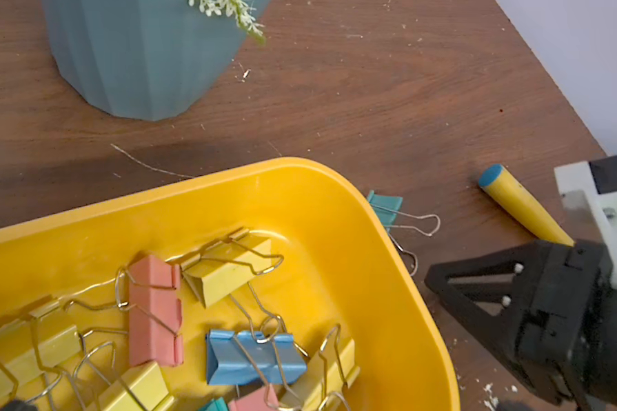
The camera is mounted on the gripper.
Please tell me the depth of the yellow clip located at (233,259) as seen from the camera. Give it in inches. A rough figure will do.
It's about 11in away.
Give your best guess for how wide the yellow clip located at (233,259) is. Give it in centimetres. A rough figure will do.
Roughly 3cm.
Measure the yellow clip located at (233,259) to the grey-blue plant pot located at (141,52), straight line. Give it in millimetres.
~121mm
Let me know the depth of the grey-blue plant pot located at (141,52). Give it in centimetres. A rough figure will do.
Estimated at 24cm.
